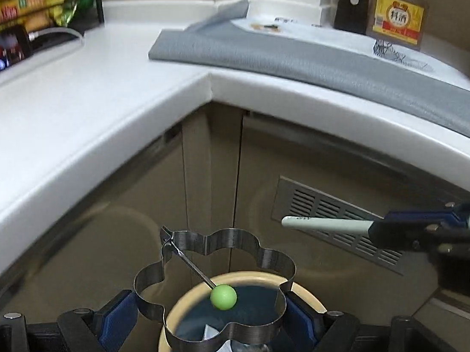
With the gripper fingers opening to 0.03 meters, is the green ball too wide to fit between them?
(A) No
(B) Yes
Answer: (A)
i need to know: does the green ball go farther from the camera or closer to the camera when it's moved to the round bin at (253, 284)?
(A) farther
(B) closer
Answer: (A)
